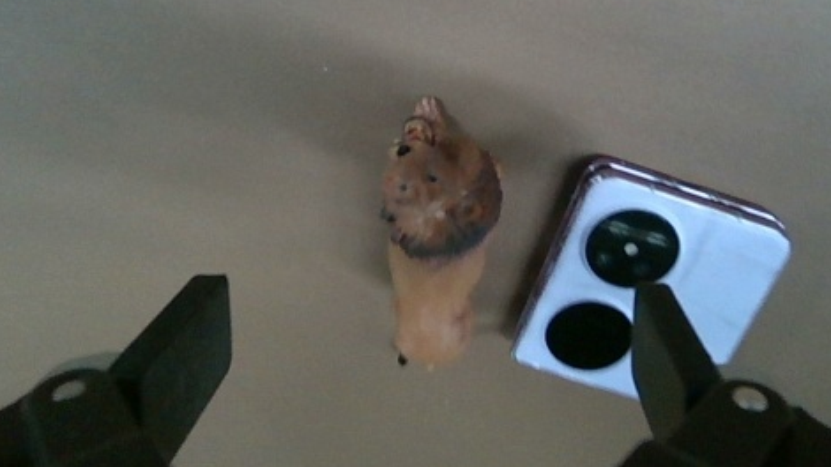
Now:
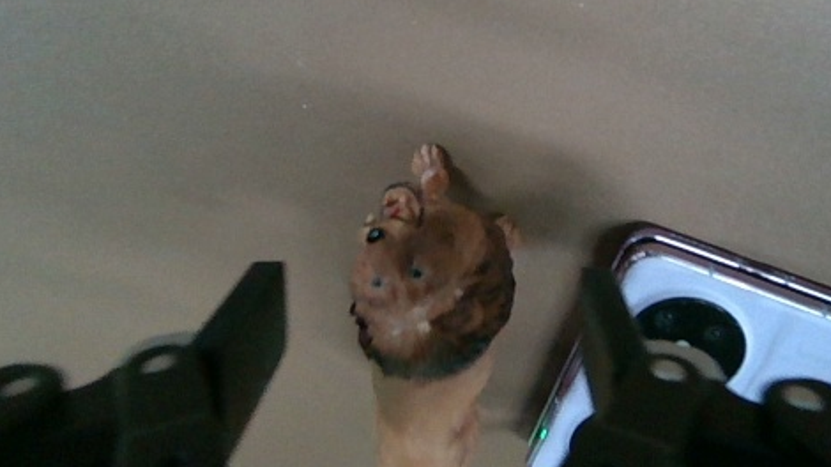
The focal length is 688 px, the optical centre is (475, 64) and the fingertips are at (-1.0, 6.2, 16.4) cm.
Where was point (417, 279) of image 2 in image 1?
[434, 183]
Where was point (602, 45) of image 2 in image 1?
[564, 13]
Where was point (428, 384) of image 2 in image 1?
[439, 269]
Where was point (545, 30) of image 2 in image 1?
[519, 3]
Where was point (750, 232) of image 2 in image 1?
[682, 158]
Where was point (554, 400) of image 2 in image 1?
[531, 300]
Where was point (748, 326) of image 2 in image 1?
[681, 229]
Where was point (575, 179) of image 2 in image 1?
[545, 122]
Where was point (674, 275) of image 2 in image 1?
[624, 192]
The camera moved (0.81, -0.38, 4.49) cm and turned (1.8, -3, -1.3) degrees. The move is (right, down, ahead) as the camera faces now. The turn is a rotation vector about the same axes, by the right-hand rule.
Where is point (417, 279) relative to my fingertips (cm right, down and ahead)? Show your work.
Match in image 1: (434, 183)
Lens distortion: small
Without the rotation = (434, 183) rotated by (-1.8, 3, 1.3) degrees = (467, 205)
Disparity in y = 205 − 279 = -74 px
Pixels from centre = 205 − 64 = 141 px
Depth = (focal length × move down − pixels from centre × move ahead) ÷ disparity = (688 × (-0.38) − 141 × 4.49) ÷ (-74) = (-261.44 − 633.09) ÷ (-74) = -894.53 ÷ (-74) = 12.1 cm
Right of the camera = (x − centre x) × depth ÷ focal length = (417 − 475) × 12.1 ÷ 688 = -1.0 cm
Down from the camera = (y − centre y) × depth ÷ focal length = (279 − 64) × 12.1 ÷ 688 = 3.8 cm
From the fingertips = (right, down, depth) − fingertips = (-1.0, 3.8, 12.1) − (-1.0, 6.2, 16.4) = (0.0, -2.4, -4.3) cm
Between the fingers? no
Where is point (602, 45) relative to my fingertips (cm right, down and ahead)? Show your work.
Match in image 1: (564, 13)
Lens distortion: small
Without the rotation = (564, 13) rotated by (-1.8, 3, 1.3) degrees = (602, 37)
Disparity in y = 37 − 45 = -8 px, too small to triangulate
Depth by eye ≈ 17.4 cm
Right of the camera = (x − centre x) × depth ÷ focal length = (602 − 475) × 17.4 ÷ 688 = 3.2 cm
Down from the camera = (y − centre y) × depth ÷ focal length = (45 − 64) × 17.4 ÷ 688 = -0.5 cm
From the fingertips = (right, down, depth) − fingertips = (3.2, -0.5, 17.4) − (-1.0, 6.2, 16.4) = (4.2, -6.7, 1.0) cm
Between the fingers? no
